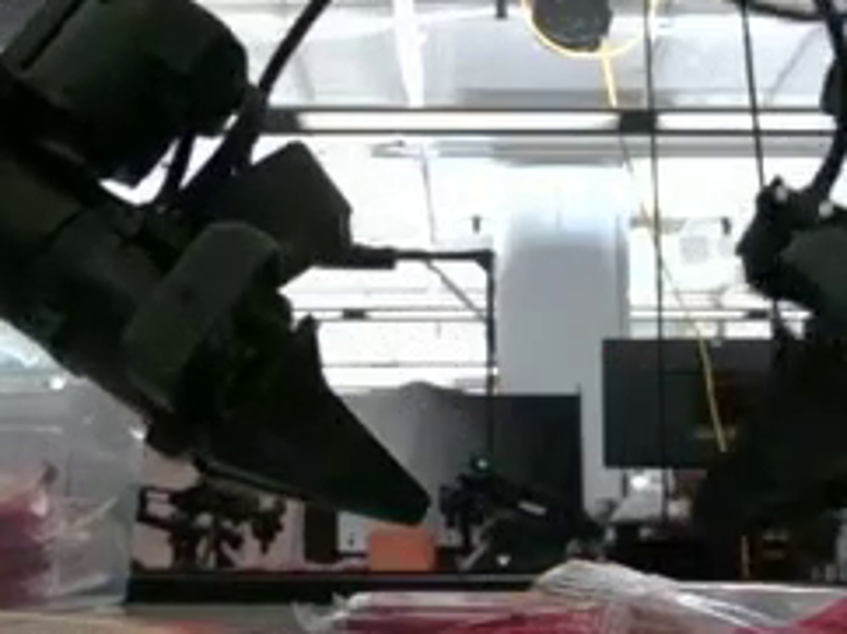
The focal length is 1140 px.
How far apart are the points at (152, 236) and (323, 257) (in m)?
0.07
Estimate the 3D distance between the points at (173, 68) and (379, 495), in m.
0.17
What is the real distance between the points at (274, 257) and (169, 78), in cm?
12.2
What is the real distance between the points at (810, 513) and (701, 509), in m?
0.05
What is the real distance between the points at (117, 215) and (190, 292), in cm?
9.4
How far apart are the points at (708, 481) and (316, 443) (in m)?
0.15
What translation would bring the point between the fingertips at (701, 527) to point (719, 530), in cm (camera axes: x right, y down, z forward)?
1.0, 0.2, 1.2
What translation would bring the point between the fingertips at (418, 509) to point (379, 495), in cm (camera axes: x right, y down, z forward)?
-1.3, -0.6, -1.0
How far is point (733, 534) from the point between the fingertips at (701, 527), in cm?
1.8
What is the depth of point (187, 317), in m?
0.32
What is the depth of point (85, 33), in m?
0.40
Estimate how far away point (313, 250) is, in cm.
43.4
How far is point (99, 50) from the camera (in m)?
0.40
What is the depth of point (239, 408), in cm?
37.2
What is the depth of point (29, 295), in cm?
39.1
